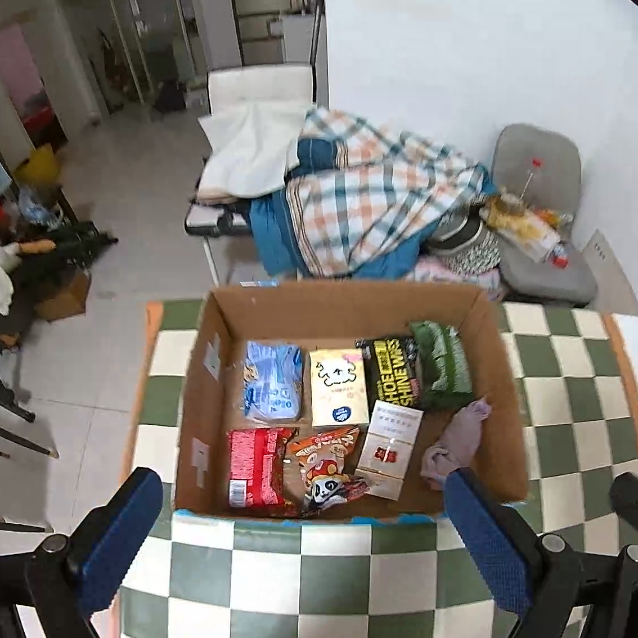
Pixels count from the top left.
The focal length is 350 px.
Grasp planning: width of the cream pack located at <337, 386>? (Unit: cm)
6.4 cm
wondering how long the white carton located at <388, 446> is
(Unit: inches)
4.1 in
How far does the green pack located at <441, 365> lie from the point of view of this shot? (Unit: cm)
38.0 cm
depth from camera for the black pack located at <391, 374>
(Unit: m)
0.417 m
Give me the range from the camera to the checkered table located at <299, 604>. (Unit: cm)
32.9 cm
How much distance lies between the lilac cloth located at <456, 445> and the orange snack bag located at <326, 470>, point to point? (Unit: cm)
14.8 cm
